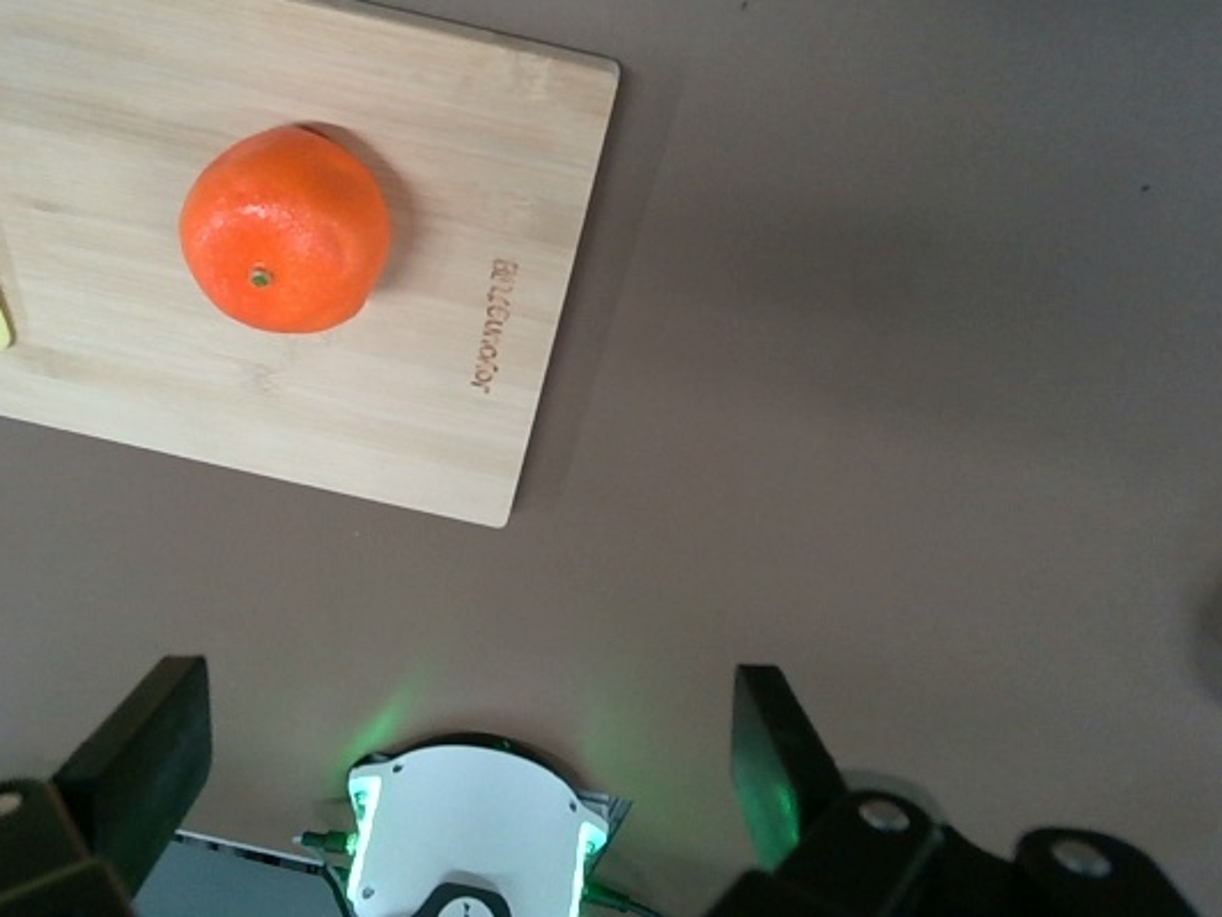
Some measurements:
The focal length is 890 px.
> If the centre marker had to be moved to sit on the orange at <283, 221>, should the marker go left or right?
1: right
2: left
2
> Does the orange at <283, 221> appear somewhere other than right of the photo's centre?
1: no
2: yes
2
